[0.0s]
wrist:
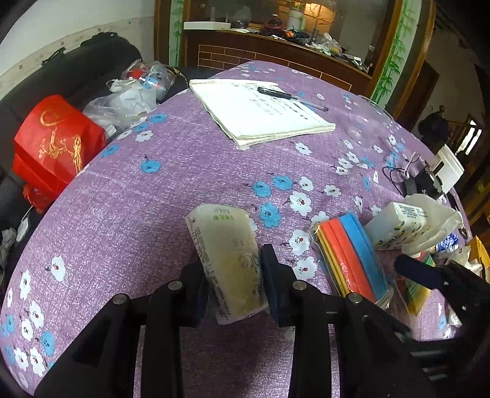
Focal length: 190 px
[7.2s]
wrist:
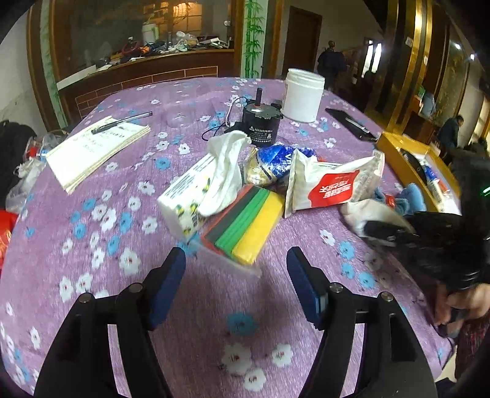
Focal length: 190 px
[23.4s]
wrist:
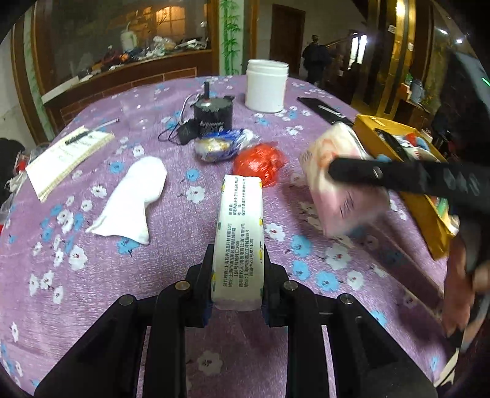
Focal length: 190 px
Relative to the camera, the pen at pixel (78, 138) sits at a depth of 29 cm.
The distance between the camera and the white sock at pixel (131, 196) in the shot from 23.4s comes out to 16 cm.
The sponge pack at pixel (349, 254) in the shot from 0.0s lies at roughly 11 cm from the camera.
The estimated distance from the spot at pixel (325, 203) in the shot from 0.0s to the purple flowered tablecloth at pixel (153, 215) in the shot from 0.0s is 15 cm.
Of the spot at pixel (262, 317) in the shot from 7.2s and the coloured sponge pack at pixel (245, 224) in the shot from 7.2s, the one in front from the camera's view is the spot at pixel (262, 317) in the shot from 7.2s.
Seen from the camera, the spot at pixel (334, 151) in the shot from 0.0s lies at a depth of 22 cm.
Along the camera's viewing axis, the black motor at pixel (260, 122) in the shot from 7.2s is 25 cm out.
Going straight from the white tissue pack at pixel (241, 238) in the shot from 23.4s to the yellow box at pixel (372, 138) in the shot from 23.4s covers 31 cm.
